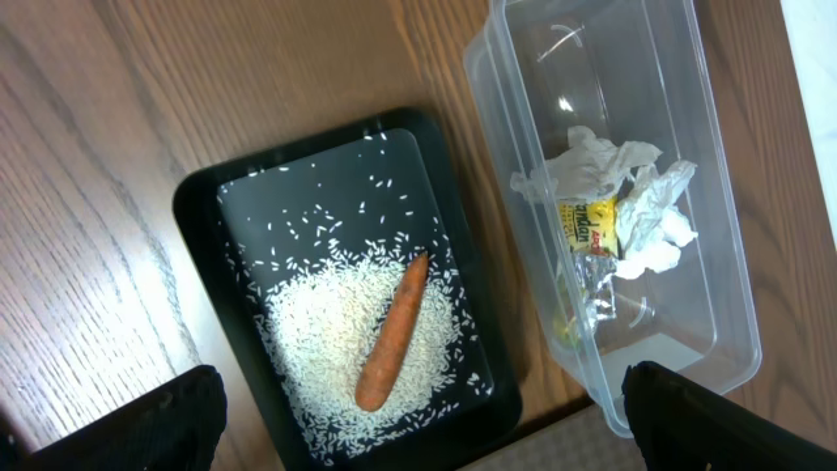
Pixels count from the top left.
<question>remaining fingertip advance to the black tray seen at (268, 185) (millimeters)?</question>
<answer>234 mm.</answer>
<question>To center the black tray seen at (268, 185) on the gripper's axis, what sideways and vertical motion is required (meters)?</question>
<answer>Left 0.115 m, then down 0.034 m.</answer>
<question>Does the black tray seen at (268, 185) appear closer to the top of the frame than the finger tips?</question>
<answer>Yes.</answer>
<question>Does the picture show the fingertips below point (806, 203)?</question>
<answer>Yes.</answer>
